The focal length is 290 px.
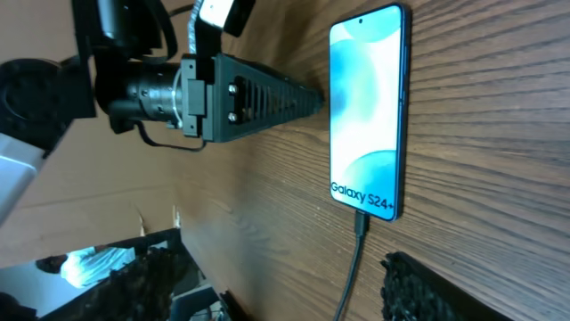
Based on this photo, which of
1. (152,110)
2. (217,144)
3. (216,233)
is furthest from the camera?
(216,233)

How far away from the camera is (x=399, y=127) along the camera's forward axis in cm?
20.6

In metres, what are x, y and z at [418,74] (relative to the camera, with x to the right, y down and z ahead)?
(0.093, -0.058, 0.198)

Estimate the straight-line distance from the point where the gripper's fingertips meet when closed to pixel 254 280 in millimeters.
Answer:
432

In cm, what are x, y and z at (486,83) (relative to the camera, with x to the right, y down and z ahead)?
(11.7, -4.3, 16.4)

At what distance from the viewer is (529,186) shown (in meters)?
0.154

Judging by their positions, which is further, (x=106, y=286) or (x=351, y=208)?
(x=351, y=208)

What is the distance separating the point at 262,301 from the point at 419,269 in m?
0.451

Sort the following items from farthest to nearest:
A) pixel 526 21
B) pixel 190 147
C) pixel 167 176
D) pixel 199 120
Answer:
pixel 167 176
pixel 190 147
pixel 199 120
pixel 526 21

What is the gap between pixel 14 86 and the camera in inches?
8.13

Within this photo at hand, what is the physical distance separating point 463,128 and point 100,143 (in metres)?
0.868

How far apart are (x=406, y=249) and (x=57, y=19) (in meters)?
0.872

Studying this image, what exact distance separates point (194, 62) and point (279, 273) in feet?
1.020

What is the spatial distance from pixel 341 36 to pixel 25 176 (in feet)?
0.920

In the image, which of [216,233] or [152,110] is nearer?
[152,110]

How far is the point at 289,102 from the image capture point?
222mm

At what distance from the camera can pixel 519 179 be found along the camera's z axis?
6.20 inches

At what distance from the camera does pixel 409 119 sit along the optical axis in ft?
0.683

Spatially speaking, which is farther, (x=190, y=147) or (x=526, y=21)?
(x=190, y=147)

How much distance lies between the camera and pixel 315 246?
1.066ft

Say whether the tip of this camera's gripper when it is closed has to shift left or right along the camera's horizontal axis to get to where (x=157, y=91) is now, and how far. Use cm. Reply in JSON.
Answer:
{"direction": "left", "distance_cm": 10.7}

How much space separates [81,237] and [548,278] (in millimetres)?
937

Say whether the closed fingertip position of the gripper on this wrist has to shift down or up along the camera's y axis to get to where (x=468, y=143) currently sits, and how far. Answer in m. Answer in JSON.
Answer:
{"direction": "up", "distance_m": 0.045}

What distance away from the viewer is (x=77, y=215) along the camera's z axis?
2.516 feet

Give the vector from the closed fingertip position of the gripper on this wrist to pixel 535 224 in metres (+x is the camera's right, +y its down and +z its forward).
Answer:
(0.136, 0.000, 0.059)

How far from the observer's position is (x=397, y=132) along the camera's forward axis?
0.681ft

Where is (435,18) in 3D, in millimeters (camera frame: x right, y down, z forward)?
(98, -90, 183)
